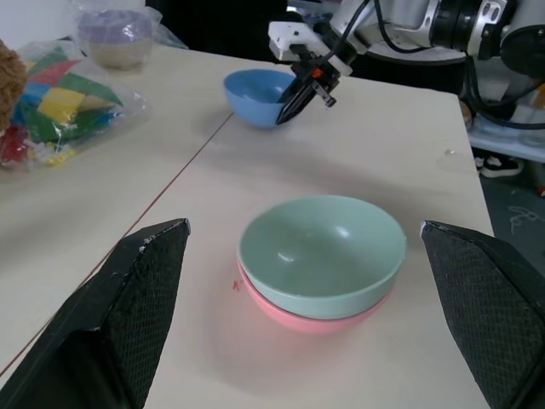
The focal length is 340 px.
I'd like the distance from the camera to pixel [480, 355]. Report lengths in centimeters. Tell me briefly.
Answer:
The camera is separated from pixel [480, 355] by 7.3 centimeters.
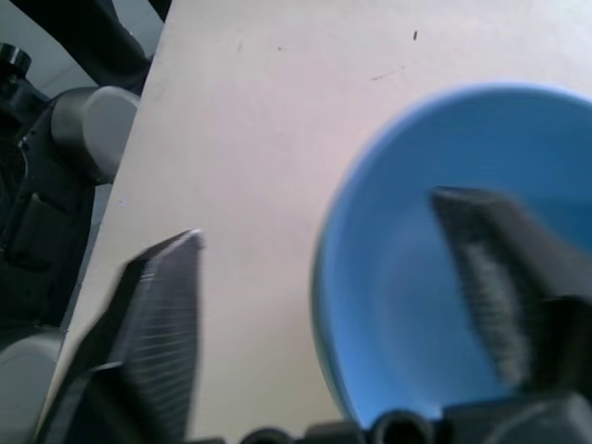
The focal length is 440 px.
I'd like the distance from the camera to pixel [69, 159]. Report lengths in centimeters. Tell me briefly.
Answer:
The camera is separated from pixel [69, 159] by 41.8 centimeters.
